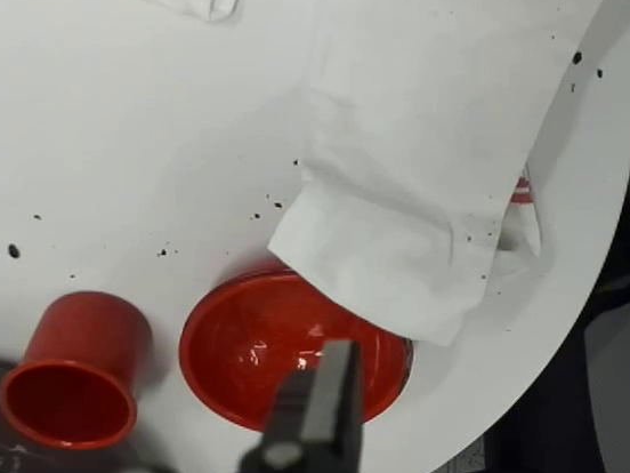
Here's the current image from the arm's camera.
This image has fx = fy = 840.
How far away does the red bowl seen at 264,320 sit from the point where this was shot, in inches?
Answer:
24.5
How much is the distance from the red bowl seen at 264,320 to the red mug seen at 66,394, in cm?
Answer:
14.9
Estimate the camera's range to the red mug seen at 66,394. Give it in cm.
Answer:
60.2
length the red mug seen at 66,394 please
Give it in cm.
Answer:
11.2
